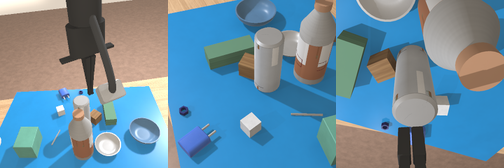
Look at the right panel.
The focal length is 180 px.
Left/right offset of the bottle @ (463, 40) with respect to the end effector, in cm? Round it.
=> Right 4 cm
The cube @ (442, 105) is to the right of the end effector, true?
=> Yes
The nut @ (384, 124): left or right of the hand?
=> Left
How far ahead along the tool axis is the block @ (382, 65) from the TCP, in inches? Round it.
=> Around 7 in
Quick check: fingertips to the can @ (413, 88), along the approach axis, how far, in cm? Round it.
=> Around 9 cm
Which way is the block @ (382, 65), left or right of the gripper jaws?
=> Left
